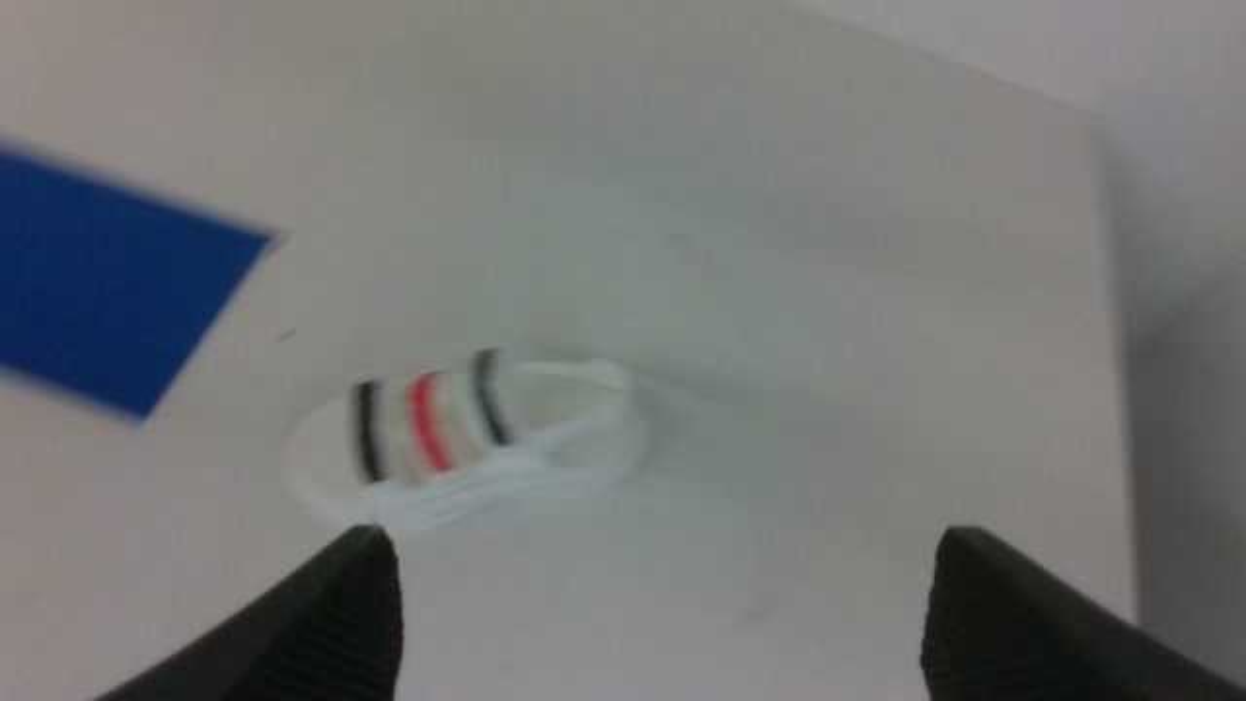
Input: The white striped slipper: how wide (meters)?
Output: 0.054 m
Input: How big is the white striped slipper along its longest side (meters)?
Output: 0.127 m
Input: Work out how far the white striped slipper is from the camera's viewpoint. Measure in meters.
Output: 0.302 m
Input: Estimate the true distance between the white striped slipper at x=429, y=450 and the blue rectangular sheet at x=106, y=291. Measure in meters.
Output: 0.162 m
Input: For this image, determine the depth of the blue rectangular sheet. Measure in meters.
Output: 0.356 m
